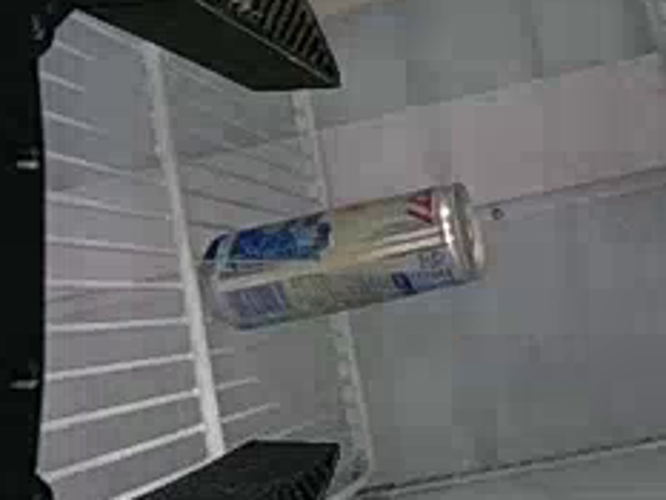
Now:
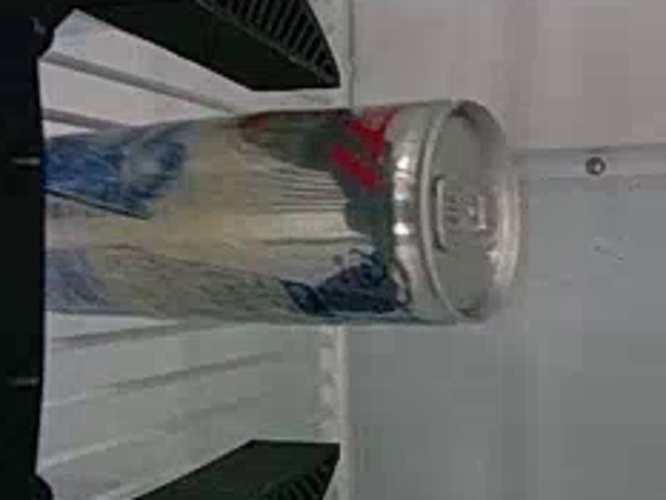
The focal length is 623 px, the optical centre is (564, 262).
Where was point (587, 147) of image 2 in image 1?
[490, 202]
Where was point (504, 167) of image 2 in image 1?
[472, 213]
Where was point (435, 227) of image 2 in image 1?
[462, 235]
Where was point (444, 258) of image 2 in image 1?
[465, 249]
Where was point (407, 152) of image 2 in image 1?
[444, 208]
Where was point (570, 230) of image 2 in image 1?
[489, 254]
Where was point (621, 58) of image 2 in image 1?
[502, 147]
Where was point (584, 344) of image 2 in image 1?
[511, 322]
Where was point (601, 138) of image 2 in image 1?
[498, 196]
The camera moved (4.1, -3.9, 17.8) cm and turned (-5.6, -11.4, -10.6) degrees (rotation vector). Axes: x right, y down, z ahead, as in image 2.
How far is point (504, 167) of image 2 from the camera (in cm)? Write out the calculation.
In image 1: (472, 213)
Lens distortion: small
With the camera's turn undone = (472, 213) rotated by (5.6, 11.4, 10.6) degrees = (612, 147)
Parallax in x = 612 − 504 = 108 px
Pixels from centre = 612 − 564 = 48 px
Depth = (focal length × move right − pixels from centre × move ahead) / parallax = (623 × 4.1 − 48 × 17.8) / 108 = (2554.3 − 854.4) / 108 = 1699.9 / 108 = 15.7 cm
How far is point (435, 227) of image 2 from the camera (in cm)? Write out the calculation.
In image 1: (462, 235)
Lens distortion: small
With the camera's turn undone = (462, 235) rotated by (5.6, 11.4, 10.6) degrees = (598, 167)
Parallax in x = 598 − 435 = 163 px
Pixels from centre = 598 − 564 = 34 px
Depth = (focal length × move right − pixels from centre × move ahead) / parallax = (623 × 4.1 − 34 × 17.8) / 163 = (2554.3 − 605.2) / 163 = 1949.1 / 163 = 12.0 cm
